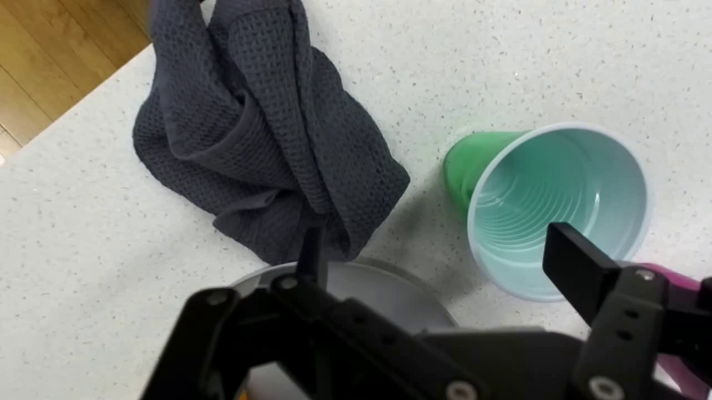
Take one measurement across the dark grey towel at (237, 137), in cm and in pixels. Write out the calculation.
Real span ≈ 14.1 cm
Edge pixels: (164, 184), (339, 75)
Span in the image = √((339 - 164)² + (184 - 75)²) = 206 px
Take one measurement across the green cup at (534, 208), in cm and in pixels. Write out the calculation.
Real span ≈ 8.9 cm
Edge pixels: (467, 235), (641, 167)
Span in the image = √((641 - 467)² + (235 - 167)²) = 187 px
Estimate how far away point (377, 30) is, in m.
0.282
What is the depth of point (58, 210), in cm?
30.2
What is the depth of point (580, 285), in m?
0.136
